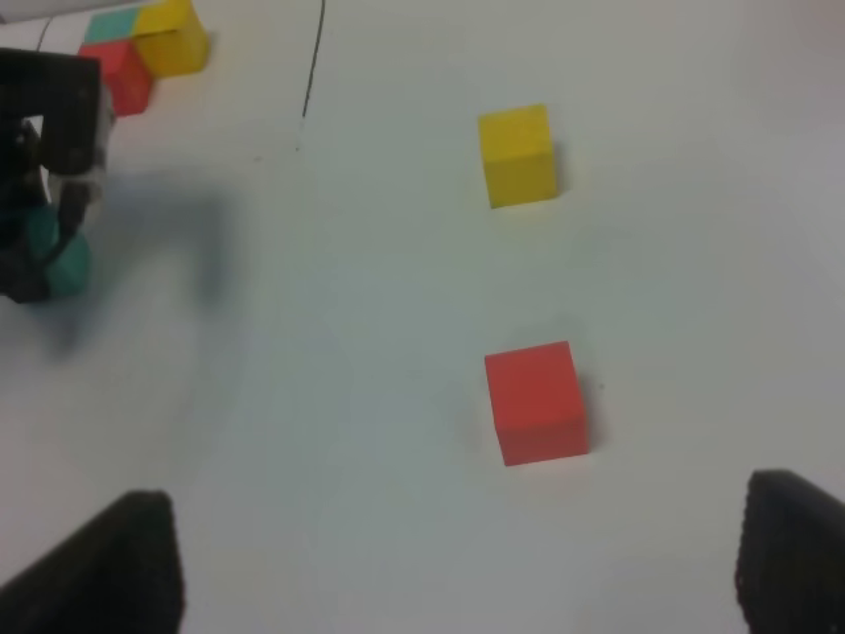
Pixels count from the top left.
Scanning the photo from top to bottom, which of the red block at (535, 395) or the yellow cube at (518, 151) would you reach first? The yellow cube
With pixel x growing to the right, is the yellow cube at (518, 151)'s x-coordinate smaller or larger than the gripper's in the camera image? Larger
